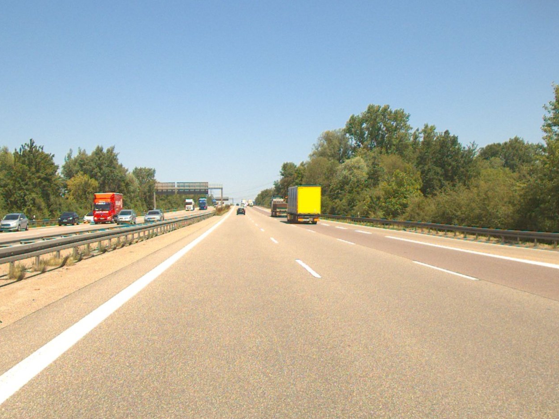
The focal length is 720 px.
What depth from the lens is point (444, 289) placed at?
14706 millimetres

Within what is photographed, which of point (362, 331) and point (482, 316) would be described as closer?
point (362, 331)

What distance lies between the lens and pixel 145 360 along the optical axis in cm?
724

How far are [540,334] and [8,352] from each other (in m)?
6.53

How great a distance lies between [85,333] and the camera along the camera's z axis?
29.9 ft

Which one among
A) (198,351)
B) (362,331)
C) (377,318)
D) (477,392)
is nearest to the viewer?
(477,392)

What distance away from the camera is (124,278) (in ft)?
51.9

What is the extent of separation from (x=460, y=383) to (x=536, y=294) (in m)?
8.14

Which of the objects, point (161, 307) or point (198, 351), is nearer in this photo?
point (198, 351)

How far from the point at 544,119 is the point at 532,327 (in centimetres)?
3353

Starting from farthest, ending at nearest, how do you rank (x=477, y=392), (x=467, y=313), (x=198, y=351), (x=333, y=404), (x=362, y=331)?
1. (x=467, y=313)
2. (x=362, y=331)
3. (x=198, y=351)
4. (x=477, y=392)
5. (x=333, y=404)

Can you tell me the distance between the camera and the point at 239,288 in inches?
558

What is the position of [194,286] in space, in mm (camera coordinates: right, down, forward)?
(-1709, 1467, 14371)

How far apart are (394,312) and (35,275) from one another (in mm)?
9228

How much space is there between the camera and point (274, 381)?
254 inches

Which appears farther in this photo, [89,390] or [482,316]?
[482,316]

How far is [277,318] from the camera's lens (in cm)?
1023

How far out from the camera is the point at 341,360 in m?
7.44

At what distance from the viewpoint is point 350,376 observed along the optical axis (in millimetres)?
6725

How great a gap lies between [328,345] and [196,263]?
1245 centimetres

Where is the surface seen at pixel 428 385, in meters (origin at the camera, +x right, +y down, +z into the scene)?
(1.33, 1.51, 6.48)

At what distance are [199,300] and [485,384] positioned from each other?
641 cm

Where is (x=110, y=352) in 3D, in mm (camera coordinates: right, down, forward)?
(-1824, 1468, 7709)
